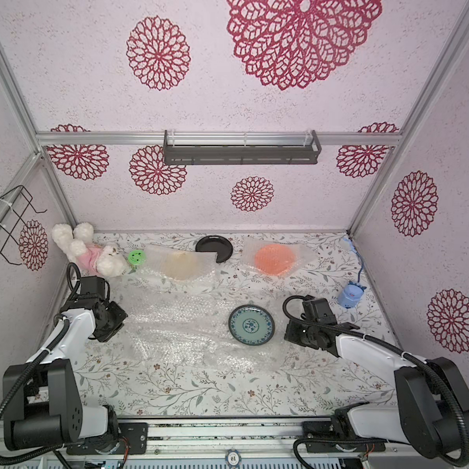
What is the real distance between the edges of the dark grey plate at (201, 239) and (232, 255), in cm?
14.1
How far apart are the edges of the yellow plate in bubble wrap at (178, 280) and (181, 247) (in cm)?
15.7
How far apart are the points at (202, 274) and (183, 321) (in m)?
0.176
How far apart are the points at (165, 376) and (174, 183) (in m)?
0.676
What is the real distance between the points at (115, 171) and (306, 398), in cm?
96.2
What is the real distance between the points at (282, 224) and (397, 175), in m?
0.438
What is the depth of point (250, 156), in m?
0.891
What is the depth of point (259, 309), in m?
0.985
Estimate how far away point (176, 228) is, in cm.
126.6
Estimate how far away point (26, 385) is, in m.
0.453
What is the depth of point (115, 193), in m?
1.129
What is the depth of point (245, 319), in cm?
97.1
